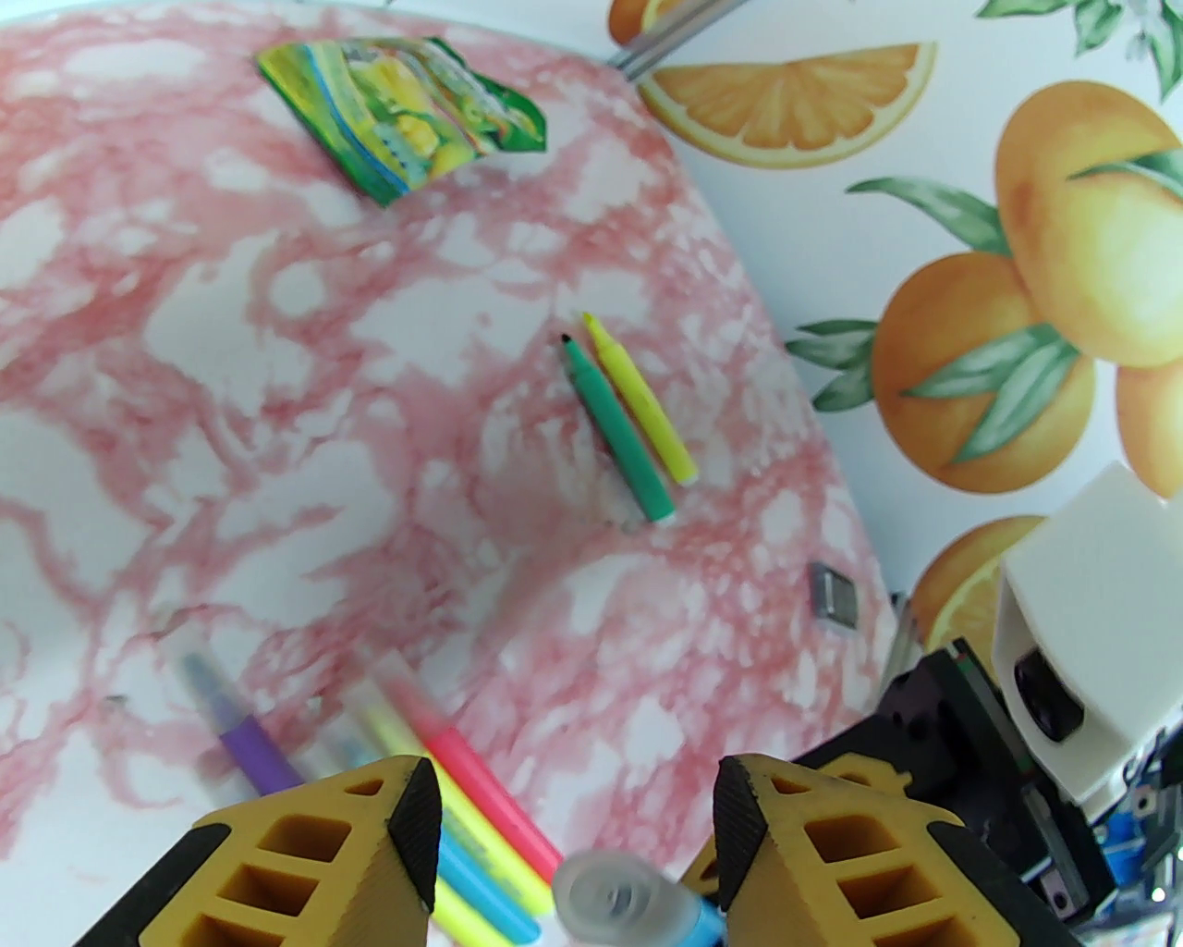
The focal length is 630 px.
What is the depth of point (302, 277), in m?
0.245
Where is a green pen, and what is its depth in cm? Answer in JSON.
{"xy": [618, 430], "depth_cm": 34.6}
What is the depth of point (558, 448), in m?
0.324
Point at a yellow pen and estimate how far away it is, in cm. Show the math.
Pixel: (640, 399)
Edges: (586, 313), (691, 482)
Apparent span = √((691 − 586)² + (482 − 313)²) = 199 px
Real span ≈ 11.9 cm
Distance from the camera = focal length × real span / apparent span = 630 × 11.9 / 199 = 37.7 cm
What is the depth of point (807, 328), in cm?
64.9
